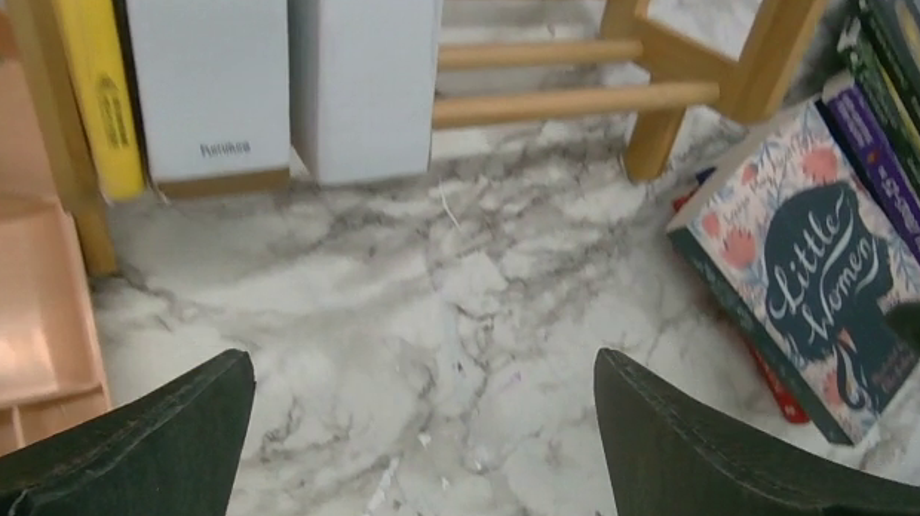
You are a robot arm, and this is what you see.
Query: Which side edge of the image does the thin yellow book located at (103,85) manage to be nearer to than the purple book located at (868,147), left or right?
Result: left
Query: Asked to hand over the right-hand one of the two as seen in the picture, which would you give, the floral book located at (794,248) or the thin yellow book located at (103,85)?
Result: the floral book
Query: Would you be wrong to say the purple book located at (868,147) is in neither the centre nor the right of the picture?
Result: yes
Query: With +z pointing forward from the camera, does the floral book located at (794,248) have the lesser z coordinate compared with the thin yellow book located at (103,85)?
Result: no
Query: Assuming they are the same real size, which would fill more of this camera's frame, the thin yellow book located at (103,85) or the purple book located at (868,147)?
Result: the thin yellow book
